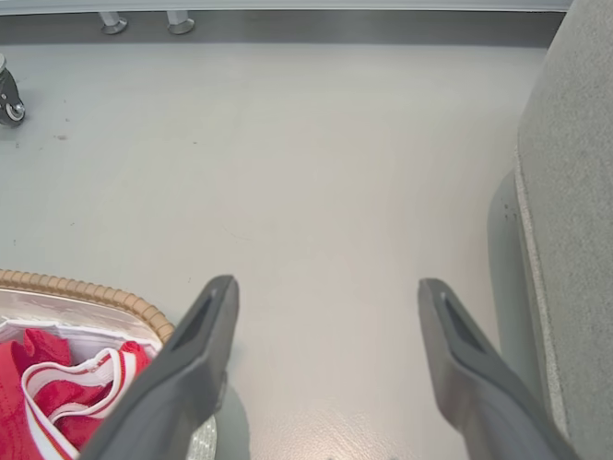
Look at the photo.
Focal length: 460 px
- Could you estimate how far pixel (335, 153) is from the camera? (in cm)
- About 51.4cm from the camera.
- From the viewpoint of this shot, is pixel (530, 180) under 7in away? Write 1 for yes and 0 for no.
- 0
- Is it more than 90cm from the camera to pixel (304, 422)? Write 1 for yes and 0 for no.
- 0
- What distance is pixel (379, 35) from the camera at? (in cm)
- Looks like 62.4cm.
